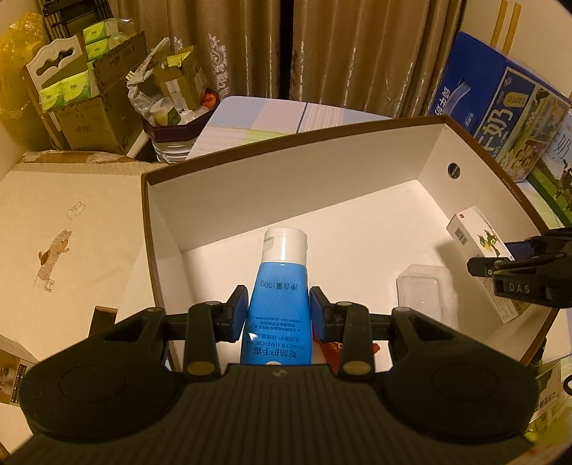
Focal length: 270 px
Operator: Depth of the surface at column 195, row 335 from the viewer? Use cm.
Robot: Depth: 7.6 cm.
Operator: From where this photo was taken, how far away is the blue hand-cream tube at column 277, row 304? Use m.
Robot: Roughly 0.134 m from the viewpoint.
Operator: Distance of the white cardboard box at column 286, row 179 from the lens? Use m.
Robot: Its depth is about 0.249 m.
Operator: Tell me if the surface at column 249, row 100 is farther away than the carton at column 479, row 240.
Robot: Yep.
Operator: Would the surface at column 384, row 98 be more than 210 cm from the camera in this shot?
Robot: Nope.
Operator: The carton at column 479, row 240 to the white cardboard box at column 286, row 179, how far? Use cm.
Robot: roughly 20.4 cm
